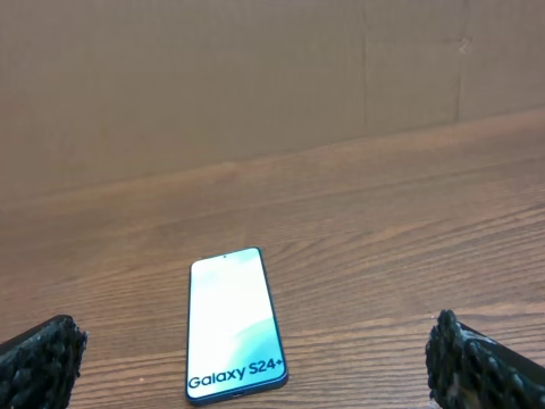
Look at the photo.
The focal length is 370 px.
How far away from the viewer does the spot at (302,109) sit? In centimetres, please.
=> 59.4 centimeters.
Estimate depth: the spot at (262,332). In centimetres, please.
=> 29.5 centimeters.
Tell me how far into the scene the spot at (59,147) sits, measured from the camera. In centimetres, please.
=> 60.5 centimeters.
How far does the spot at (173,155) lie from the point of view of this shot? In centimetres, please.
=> 62.0 centimeters.
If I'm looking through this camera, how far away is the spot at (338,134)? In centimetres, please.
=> 61.7 centimeters.
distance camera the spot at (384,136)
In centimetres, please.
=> 60.6 centimeters.
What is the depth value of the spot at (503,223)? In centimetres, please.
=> 37.6 centimeters.
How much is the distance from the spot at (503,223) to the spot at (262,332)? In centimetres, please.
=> 26.6 centimeters.
